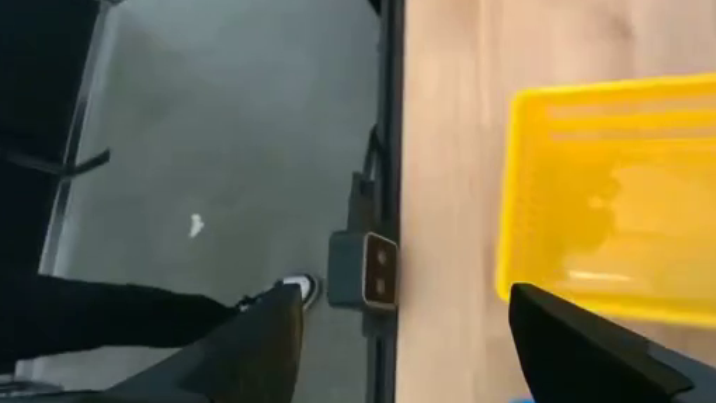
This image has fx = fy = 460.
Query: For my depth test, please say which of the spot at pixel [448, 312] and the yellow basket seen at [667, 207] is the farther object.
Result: The spot at pixel [448, 312].
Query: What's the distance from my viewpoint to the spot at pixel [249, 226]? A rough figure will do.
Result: Approx. 59 inches.
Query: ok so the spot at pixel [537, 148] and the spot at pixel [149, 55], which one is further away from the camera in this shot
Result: The spot at pixel [149, 55].
